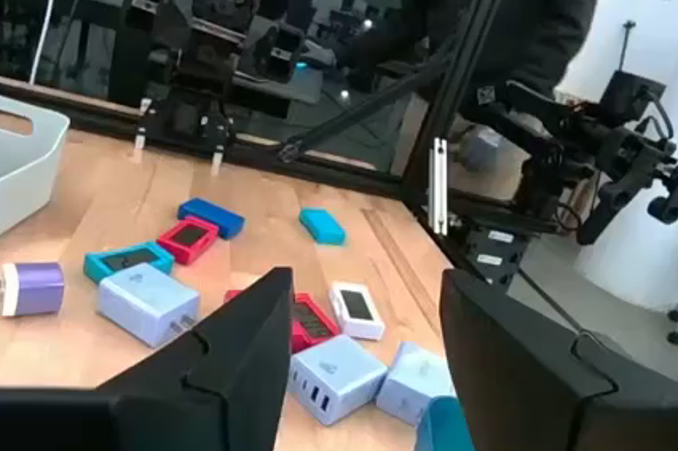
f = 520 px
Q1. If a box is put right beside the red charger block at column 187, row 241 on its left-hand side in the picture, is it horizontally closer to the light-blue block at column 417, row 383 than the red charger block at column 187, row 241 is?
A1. no

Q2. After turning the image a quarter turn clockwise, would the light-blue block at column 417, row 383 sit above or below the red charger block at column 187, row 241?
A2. below

